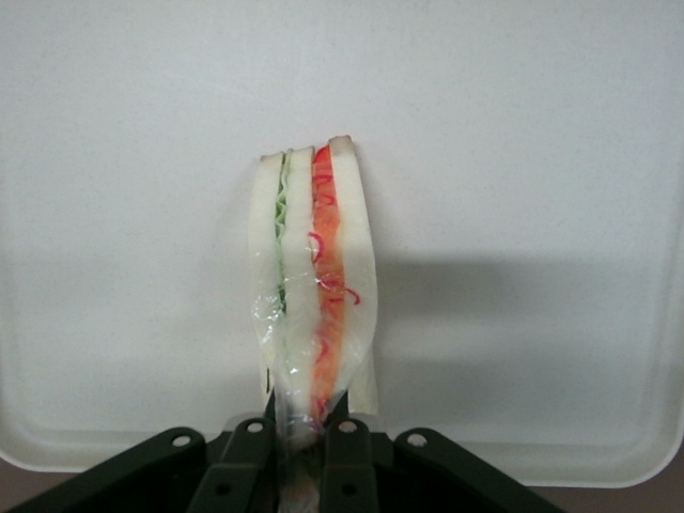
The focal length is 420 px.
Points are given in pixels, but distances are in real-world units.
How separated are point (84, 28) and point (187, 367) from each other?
6.92 inches

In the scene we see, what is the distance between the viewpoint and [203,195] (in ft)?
0.688

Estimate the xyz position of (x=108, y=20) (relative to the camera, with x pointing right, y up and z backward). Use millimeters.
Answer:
(-112, 115, -196)

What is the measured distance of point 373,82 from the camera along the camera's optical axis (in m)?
0.198

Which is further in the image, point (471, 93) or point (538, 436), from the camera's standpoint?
point (538, 436)

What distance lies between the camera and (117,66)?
0.655 feet

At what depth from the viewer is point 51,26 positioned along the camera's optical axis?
19.7 centimetres

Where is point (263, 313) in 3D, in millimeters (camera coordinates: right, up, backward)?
(-28, -18, -143)

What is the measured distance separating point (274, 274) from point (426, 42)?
0.134 metres

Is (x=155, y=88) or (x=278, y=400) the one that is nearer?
(x=278, y=400)

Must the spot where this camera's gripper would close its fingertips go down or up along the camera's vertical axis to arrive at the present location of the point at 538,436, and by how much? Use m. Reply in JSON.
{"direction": "down", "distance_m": 0.045}

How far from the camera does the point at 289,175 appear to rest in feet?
0.588

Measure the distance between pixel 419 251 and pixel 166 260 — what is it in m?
0.132

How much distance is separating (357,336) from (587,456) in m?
0.180

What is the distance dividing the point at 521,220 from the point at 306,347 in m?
0.133

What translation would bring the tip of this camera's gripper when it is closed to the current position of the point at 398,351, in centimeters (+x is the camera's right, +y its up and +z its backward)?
(4.1, 0.5, -5.8)

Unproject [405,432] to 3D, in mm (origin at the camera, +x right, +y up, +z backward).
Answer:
(17, -47, -114)

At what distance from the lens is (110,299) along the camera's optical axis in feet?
0.724

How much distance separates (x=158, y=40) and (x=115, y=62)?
0.94 inches

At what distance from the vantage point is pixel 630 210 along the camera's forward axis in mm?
206

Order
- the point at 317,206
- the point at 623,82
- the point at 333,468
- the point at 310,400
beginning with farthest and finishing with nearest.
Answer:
the point at 623,82 > the point at 317,206 > the point at 310,400 > the point at 333,468

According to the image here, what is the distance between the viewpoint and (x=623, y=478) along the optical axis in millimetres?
229

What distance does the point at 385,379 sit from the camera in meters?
0.225

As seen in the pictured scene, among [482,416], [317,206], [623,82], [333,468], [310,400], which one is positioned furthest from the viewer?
[482,416]

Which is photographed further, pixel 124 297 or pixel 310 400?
pixel 124 297

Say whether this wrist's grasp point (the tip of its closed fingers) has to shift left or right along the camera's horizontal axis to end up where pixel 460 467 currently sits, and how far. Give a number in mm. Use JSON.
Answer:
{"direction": "right", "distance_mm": 40}

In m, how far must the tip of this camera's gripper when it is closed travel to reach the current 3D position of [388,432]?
0.087
